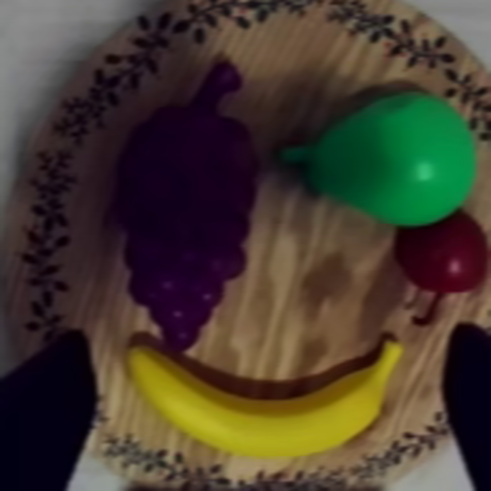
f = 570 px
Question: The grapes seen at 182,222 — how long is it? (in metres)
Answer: 0.118 meters

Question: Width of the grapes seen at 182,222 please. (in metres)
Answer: 0.061 meters

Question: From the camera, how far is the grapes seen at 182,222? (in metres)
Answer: 0.233 meters

